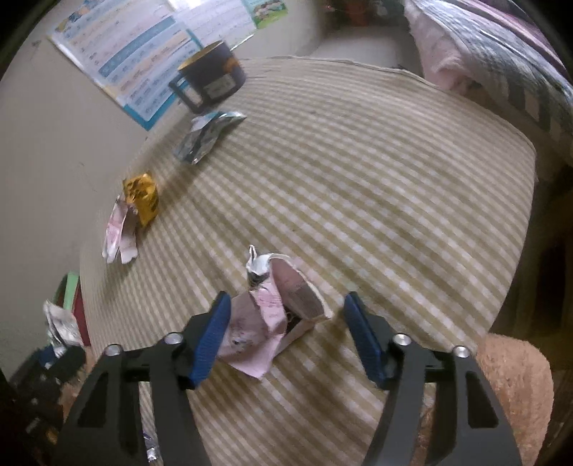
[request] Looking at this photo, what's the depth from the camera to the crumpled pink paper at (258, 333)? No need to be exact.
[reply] 10 cm
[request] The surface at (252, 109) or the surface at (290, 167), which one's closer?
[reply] the surface at (290, 167)
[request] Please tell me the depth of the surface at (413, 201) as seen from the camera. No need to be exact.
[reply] 13 cm
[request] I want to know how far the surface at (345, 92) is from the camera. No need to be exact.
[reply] 19 cm
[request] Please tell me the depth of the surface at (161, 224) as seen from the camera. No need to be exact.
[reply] 21 cm
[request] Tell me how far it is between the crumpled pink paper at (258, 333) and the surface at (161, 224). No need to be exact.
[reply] 18 cm
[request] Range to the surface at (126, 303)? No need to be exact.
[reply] 19 cm
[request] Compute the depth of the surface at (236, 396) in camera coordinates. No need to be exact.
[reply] 12 cm
